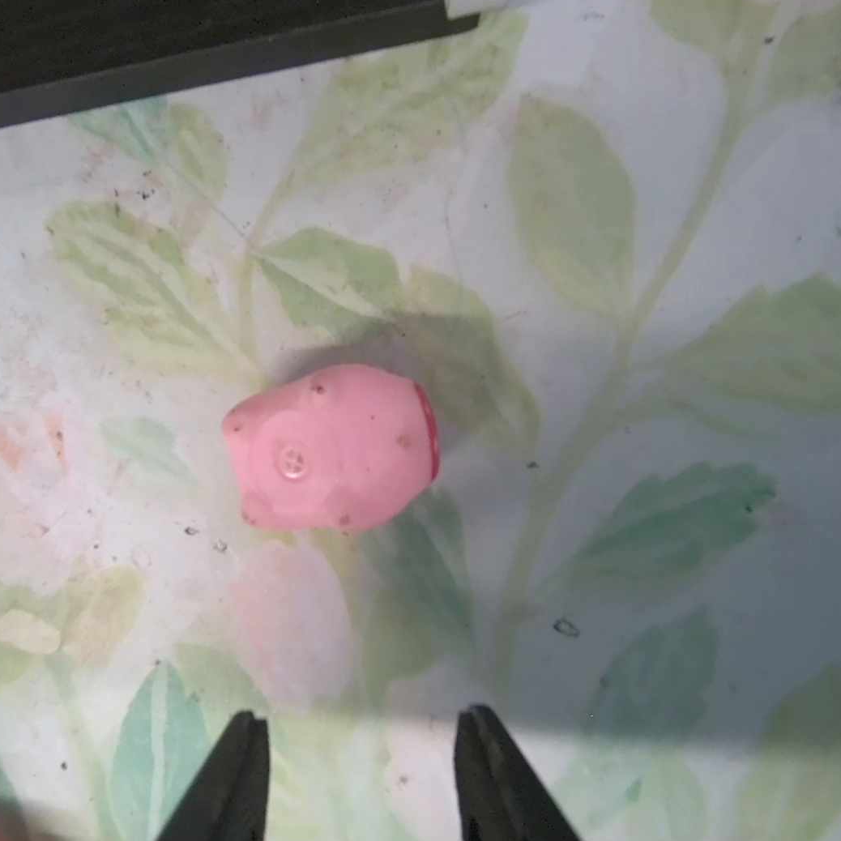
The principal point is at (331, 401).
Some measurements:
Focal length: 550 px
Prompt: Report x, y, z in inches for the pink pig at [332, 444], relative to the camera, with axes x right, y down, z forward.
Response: (-0.1, 0.2, 4.1)

